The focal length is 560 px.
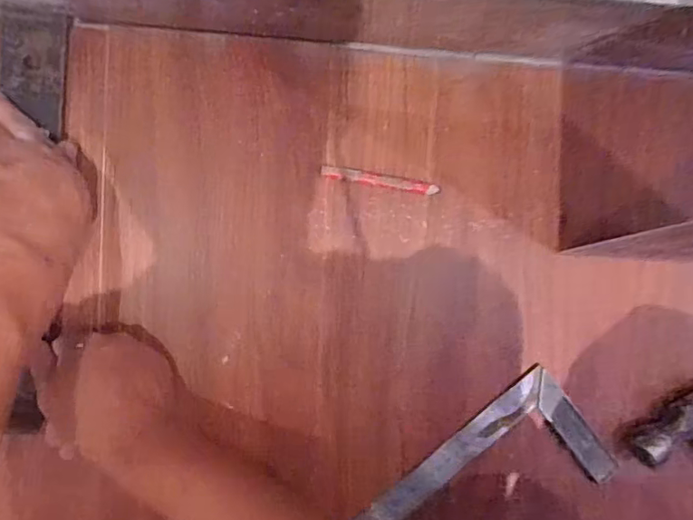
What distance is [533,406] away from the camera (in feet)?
1.679

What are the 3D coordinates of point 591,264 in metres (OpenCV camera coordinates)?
(0.219, 0.004, 0.519)

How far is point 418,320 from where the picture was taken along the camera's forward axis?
19.34 inches

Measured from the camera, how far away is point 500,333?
1.665 feet

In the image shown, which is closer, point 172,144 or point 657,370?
point 172,144

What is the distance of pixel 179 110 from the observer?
0.447 metres

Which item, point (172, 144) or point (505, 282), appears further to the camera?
point (505, 282)

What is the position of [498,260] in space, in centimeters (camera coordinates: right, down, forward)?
(13.4, 0.0, 50.4)

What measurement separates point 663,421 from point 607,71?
1.037 ft

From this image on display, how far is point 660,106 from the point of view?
519mm

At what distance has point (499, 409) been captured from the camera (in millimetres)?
509

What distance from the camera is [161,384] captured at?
1.368ft

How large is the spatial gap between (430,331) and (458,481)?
0.453 feet

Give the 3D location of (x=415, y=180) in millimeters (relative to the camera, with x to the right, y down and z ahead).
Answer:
(58, -68, 481)

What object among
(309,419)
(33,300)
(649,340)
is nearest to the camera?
(33,300)

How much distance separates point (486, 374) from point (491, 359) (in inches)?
0.56

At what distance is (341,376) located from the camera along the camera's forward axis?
0.483 metres

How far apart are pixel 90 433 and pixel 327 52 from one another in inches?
13.61

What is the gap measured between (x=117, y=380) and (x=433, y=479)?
28.6 centimetres

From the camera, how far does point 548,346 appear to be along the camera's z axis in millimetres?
518

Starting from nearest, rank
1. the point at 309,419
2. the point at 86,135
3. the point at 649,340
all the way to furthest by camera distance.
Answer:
the point at 86,135
the point at 309,419
the point at 649,340

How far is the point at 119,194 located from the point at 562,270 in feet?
1.278
